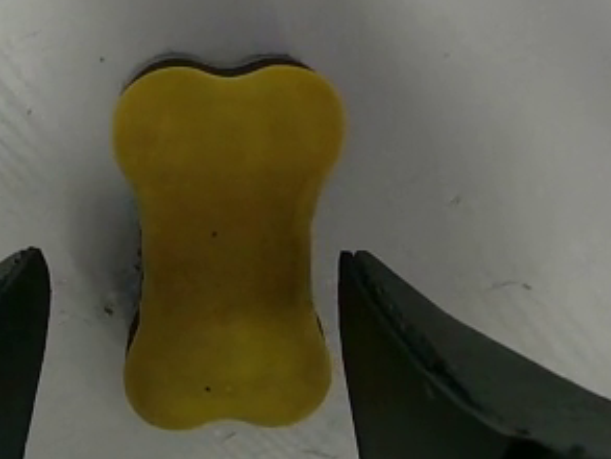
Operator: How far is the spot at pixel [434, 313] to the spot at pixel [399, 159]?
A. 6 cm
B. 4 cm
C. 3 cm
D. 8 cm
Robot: A
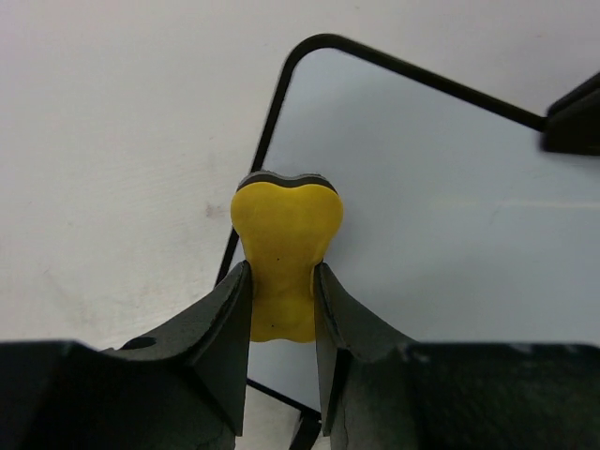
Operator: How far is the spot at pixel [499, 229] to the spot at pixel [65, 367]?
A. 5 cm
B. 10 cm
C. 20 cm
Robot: C
